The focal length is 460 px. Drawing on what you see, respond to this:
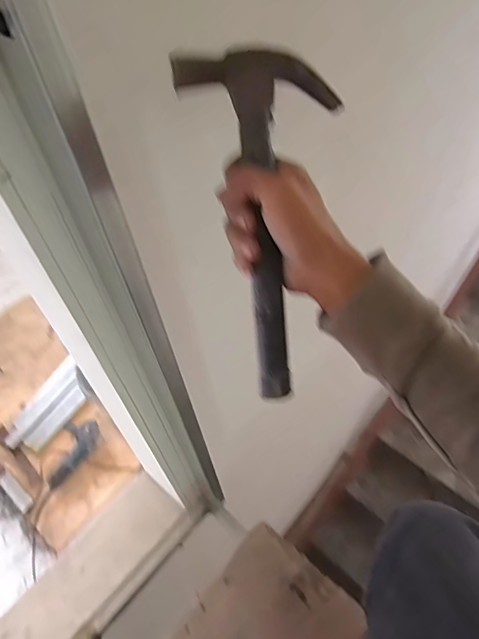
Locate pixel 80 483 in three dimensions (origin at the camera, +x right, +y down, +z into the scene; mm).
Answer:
(-562, 581, 1613)

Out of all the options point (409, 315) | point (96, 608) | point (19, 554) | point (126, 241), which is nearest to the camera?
point (409, 315)

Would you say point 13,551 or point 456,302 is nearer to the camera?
point 13,551

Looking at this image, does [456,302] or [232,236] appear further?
[456,302]

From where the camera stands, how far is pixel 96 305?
0.48 meters

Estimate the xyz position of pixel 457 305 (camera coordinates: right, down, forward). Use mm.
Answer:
(1078, -71, 2250)

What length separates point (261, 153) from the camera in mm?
360

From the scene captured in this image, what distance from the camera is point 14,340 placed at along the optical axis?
2012mm

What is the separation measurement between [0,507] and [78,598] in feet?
3.06

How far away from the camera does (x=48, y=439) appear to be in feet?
5.74

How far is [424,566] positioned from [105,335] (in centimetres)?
47.2

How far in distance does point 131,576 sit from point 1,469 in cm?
102.2

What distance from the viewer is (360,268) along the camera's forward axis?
1.151 ft

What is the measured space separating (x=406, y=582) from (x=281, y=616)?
361 mm

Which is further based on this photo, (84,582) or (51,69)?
(84,582)

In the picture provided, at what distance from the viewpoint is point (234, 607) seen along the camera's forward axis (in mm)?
835

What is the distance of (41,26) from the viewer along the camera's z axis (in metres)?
0.27

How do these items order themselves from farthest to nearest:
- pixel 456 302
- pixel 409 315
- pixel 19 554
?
pixel 456 302 > pixel 19 554 > pixel 409 315

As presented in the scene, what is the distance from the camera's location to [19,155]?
1.151 feet

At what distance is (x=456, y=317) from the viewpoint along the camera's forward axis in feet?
7.43

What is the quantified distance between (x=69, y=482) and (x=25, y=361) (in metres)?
0.61

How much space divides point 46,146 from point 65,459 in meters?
1.52

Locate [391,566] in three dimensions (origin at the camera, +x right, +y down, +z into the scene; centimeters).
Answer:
(19.6, 32.0, 59.0)
